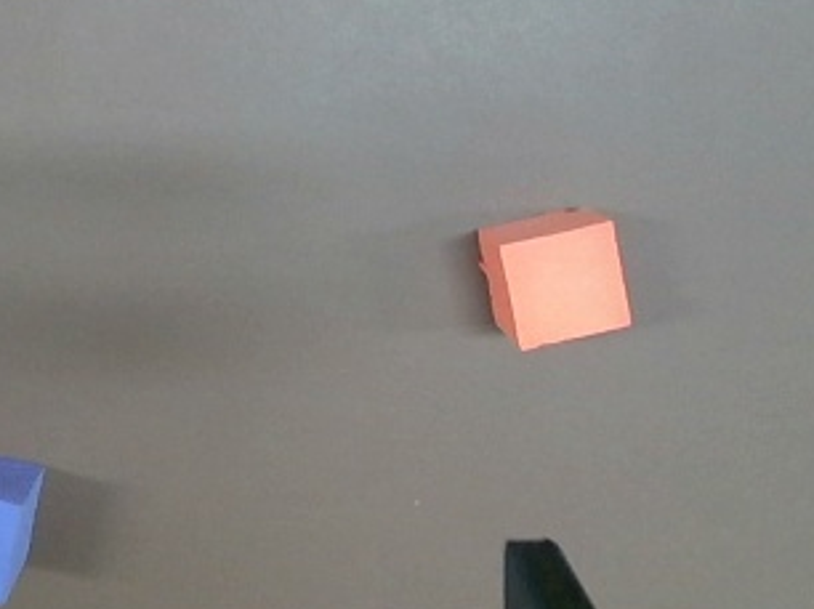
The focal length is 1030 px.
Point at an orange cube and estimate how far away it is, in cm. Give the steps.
Pixel: (551, 264)
Edge pixels: (491, 292), (620, 263)
Span in the image = sqrt((620 - 491)**2 + (292 - 263)**2) = 132 px
Actual span ~ 6.9 cm
Depth = focal length * actual span / span in the image = 1030 * 6.9 / 132 = 53.8 cm
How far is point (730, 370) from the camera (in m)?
0.608
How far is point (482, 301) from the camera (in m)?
0.604
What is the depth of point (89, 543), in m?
0.626
